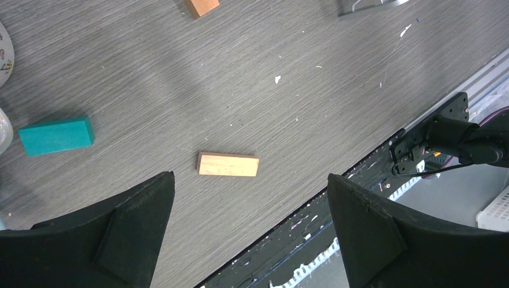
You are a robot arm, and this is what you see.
(1) Suppose the camera were aimed squarely at the teal block at [50, 137]. Which way, right or left, should it pan to center the pale orange block at [221, 164]?
Solution: right
(2) Suppose something hits the teal block at [50, 137] on the side next to the pale orange block at [221, 164]. Does the teal block at [50, 137] move left or right in the image?
Solution: left
